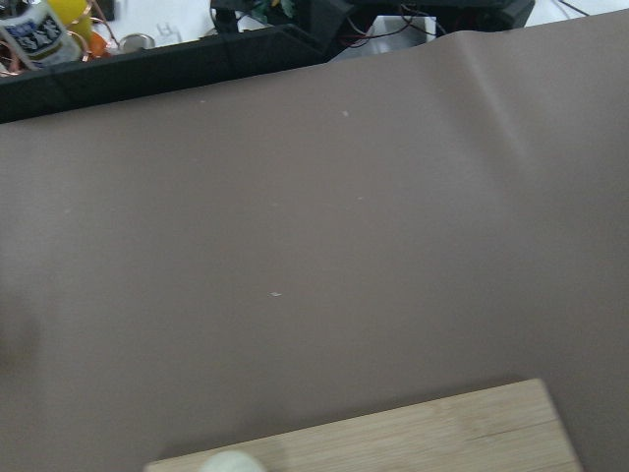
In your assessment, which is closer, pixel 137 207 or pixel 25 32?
pixel 137 207

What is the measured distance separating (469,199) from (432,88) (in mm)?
139

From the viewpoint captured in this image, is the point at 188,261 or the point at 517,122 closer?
the point at 188,261

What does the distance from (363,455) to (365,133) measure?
1.028 ft

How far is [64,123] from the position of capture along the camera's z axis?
1.677 feet

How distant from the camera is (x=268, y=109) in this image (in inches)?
19.98

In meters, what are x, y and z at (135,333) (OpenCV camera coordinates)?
(-0.164, 0.087, 0.417)

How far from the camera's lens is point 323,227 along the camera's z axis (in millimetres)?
451

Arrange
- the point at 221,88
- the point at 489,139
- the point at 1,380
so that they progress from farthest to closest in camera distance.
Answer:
the point at 221,88 > the point at 489,139 > the point at 1,380

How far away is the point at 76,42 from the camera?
1.864ft

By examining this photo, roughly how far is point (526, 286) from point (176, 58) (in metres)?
0.43

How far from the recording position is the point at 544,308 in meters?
0.41

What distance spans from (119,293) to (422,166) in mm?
324

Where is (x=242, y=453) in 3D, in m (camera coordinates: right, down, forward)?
(-0.055, 0.162, 0.344)

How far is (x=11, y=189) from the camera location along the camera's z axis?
1.578 ft

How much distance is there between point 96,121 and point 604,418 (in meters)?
0.57

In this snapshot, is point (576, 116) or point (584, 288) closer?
point (584, 288)

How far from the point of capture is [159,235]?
454 mm

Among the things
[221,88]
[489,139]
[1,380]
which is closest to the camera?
[1,380]

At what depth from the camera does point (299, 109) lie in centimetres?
50.6

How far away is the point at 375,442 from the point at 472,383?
0.325ft

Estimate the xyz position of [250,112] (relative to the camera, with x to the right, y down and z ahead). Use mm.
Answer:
(-72, -140, 507)

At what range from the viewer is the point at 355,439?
0.36 metres
